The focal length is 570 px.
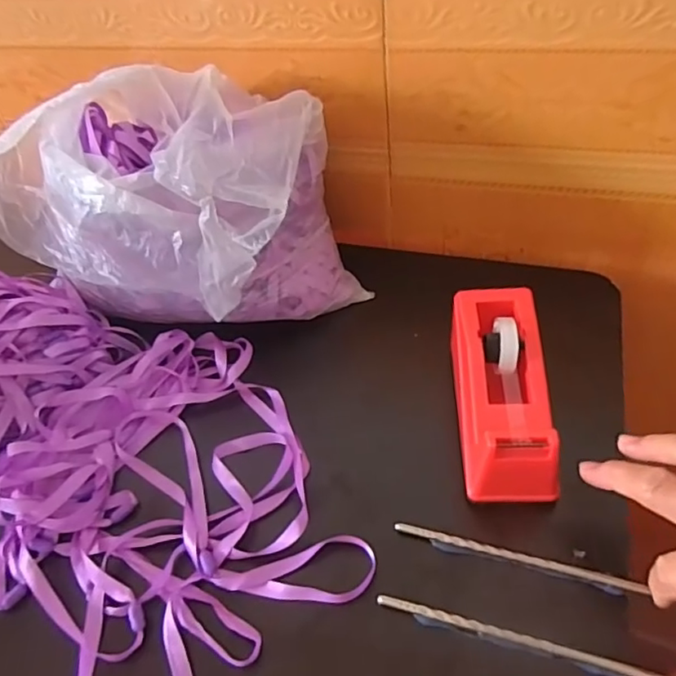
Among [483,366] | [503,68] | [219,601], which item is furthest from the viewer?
[503,68]

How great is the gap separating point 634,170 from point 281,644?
0.468 meters

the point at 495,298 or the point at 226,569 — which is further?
the point at 495,298

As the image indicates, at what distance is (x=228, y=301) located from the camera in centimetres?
44.4

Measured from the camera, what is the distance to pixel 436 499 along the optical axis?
1.329ft

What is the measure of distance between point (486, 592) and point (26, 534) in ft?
1.033

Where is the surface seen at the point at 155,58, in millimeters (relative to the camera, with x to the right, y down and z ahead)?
(-179, -275, 562)

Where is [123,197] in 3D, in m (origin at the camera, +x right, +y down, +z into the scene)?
(-0.158, -0.103, 0.421)

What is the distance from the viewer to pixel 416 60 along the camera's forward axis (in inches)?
18.93

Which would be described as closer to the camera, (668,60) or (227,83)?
(668,60)

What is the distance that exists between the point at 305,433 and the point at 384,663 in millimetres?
199

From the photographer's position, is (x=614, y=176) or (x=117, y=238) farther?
(x=614, y=176)

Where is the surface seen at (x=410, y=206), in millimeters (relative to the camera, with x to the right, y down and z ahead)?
(75, -135, 591)

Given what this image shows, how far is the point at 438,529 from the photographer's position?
0.384m

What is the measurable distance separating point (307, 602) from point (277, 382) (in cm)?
27.4

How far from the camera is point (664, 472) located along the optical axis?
1.025ft

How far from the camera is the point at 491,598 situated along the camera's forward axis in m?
0.356

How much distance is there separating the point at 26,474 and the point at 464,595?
0.319m

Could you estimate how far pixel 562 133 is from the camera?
49.0cm

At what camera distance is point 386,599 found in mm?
358

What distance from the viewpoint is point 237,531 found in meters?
0.394

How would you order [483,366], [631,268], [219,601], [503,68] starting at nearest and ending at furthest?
[219,601], [483,366], [503,68], [631,268]

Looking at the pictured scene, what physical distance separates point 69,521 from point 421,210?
0.424 metres
